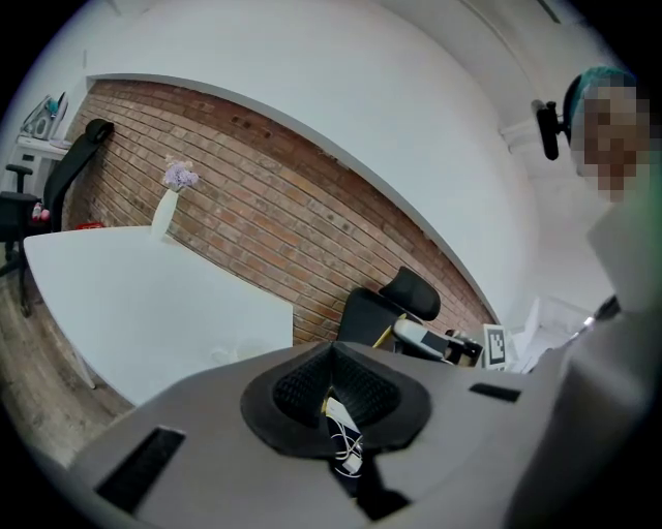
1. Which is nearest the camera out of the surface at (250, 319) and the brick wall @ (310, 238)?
the surface at (250, 319)
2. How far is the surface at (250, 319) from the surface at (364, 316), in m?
0.50 m
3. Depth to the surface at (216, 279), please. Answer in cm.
54 cm
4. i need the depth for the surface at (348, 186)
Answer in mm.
690 mm
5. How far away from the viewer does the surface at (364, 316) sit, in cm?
71 cm
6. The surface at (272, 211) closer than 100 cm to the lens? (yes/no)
yes
